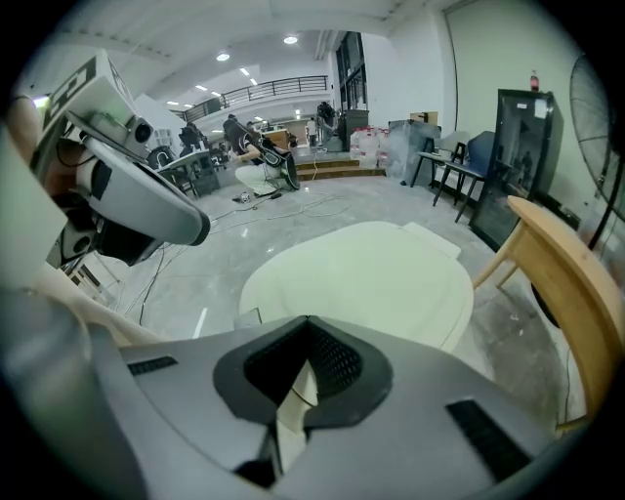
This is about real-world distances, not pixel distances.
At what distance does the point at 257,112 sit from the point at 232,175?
454.8cm

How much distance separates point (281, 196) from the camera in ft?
5.23

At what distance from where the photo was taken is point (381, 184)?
1.69 metres

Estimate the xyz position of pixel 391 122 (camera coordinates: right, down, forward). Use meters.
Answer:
(1.091, -1.655, 1.474)

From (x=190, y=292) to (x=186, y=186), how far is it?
8.871 feet

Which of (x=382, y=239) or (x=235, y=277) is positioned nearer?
(x=382, y=239)

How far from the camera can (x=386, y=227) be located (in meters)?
0.19

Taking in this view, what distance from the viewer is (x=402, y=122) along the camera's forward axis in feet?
4.14

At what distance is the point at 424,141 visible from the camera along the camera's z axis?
4.090ft

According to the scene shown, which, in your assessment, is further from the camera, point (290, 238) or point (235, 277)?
point (290, 238)

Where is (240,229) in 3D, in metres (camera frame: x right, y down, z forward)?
(-0.549, -0.128, 1.107)

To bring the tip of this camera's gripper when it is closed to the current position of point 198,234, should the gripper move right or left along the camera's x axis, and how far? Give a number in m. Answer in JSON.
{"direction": "left", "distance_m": 0.067}

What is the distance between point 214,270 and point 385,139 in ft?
8.94

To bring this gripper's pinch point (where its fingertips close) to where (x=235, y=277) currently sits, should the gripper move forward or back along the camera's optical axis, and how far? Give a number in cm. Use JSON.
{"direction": "forward", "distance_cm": 60.9}

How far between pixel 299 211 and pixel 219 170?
8.196 ft

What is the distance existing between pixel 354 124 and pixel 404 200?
218.8 centimetres

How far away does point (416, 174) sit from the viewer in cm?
146.6

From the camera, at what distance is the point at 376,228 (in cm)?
18.9

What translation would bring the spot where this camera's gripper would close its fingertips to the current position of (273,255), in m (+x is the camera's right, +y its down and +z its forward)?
(-0.197, 0.000, 0.718)

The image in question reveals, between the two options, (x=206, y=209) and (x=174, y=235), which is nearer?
(x=174, y=235)

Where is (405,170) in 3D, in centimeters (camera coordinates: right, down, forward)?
(118.2, -93.1, 150.5)

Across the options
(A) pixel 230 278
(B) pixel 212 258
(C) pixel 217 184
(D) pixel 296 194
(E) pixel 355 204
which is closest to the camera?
(A) pixel 230 278

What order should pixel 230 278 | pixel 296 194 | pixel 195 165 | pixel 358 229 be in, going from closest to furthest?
pixel 358 229, pixel 230 278, pixel 296 194, pixel 195 165

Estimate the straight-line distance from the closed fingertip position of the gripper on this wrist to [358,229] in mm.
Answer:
136

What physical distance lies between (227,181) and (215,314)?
9.227 ft

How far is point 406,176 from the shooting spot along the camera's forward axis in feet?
5.08

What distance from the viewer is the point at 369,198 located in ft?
4.36
